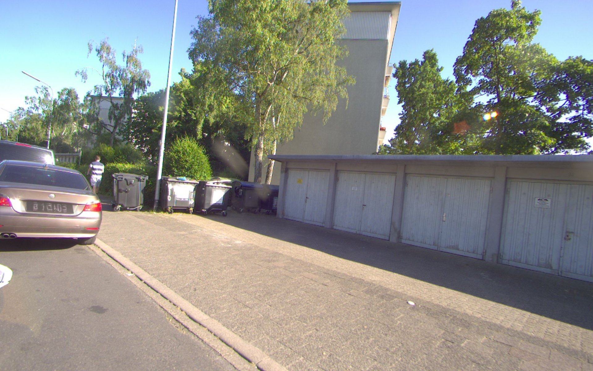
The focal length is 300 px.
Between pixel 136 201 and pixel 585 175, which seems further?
pixel 136 201

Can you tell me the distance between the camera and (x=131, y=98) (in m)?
31.2

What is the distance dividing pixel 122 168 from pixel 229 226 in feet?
27.1

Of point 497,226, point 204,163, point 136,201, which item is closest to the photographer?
point 497,226

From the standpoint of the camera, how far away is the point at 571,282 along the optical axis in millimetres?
6978

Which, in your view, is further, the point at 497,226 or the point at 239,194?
the point at 239,194

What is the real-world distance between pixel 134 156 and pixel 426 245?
55.9ft

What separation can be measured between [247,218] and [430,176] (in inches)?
287

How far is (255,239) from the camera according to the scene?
803cm

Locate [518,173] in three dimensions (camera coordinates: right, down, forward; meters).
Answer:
(5.84, -0.51, 8.06)

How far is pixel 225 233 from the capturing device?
338 inches

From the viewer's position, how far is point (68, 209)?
206 inches

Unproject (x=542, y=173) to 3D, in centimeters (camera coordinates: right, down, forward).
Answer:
(620, -49, 773)

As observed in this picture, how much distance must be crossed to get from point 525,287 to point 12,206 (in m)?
9.43

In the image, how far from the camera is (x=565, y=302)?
18.1 feet

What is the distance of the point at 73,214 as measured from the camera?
522 centimetres

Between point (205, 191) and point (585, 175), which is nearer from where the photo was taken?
point (585, 175)

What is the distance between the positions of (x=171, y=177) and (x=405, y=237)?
901 centimetres

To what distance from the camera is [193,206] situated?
11.7 metres

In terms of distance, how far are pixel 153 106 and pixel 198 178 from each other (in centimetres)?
3909

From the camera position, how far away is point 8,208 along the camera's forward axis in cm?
464

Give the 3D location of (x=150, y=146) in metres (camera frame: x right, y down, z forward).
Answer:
(-22.94, -7.17, 47.48)

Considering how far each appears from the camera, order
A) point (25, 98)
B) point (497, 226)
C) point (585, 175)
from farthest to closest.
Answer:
point (25, 98)
point (497, 226)
point (585, 175)
